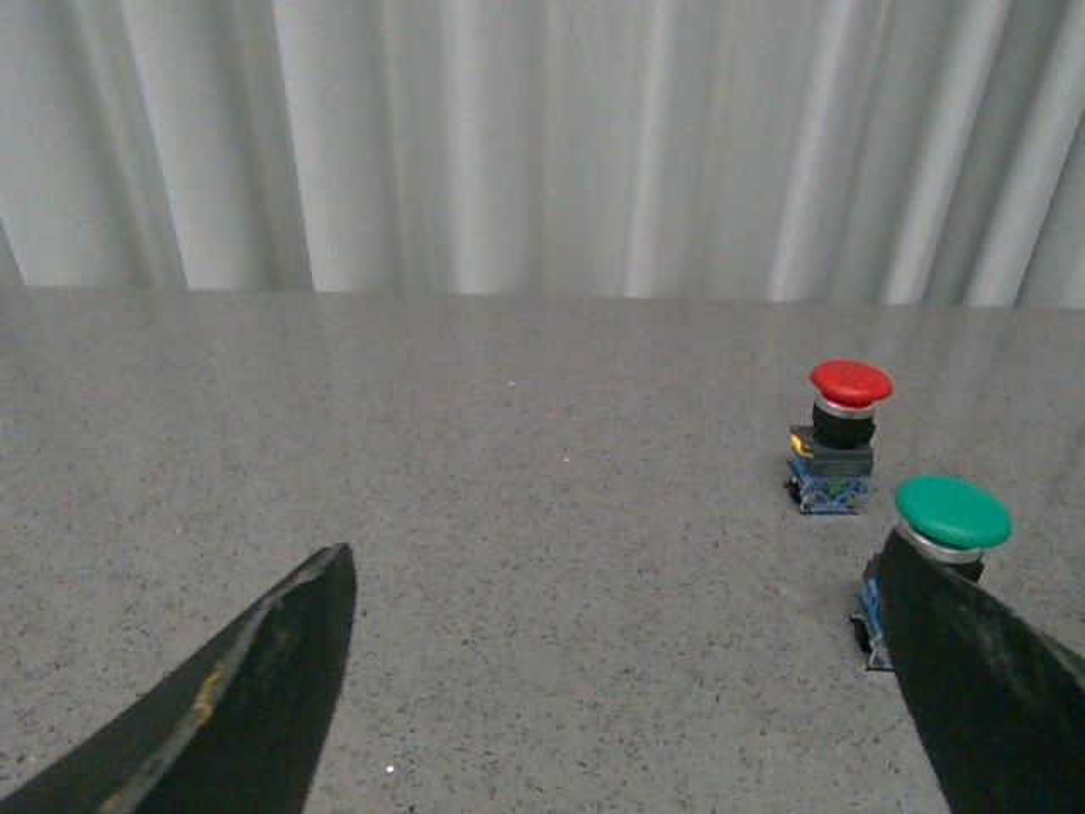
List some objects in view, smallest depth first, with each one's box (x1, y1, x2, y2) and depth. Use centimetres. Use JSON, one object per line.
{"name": "green push button", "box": [895, 475, 1012, 549], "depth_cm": 24.2}
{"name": "red push button", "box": [810, 360, 893, 410], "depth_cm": 32.6}
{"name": "white curtain", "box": [0, 0, 1085, 307], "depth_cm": 60.2}

